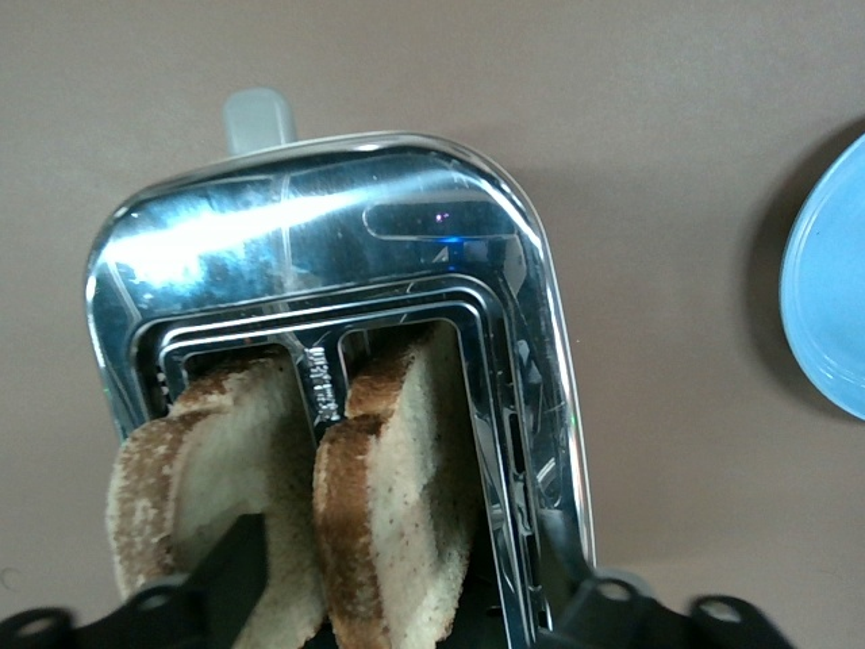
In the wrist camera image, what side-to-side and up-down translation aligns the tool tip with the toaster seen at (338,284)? Left by 0.7 inches / up by 3.0 inches.
